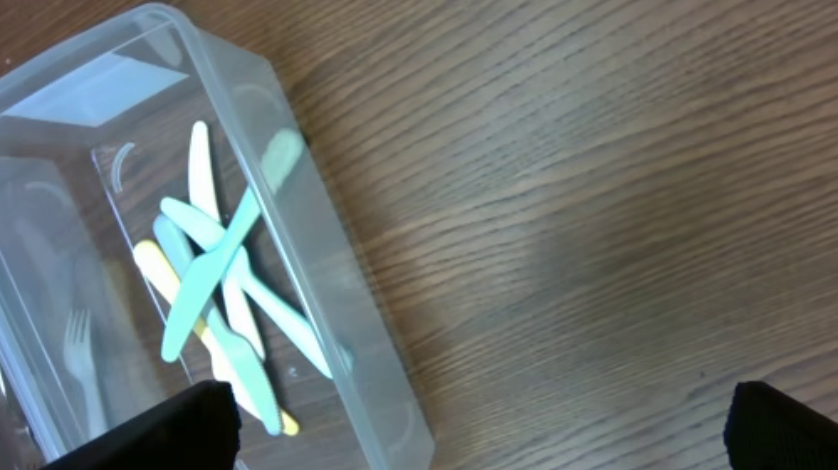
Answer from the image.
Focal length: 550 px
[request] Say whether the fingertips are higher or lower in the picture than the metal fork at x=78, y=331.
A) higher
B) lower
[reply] B) lower
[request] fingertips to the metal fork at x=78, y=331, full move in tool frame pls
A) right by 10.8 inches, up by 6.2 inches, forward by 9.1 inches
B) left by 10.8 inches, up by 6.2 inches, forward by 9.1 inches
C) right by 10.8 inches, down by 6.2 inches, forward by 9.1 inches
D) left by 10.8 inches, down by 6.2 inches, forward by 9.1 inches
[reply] D) left by 10.8 inches, down by 6.2 inches, forward by 9.1 inches
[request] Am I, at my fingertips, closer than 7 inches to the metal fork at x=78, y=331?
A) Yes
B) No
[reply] B) No
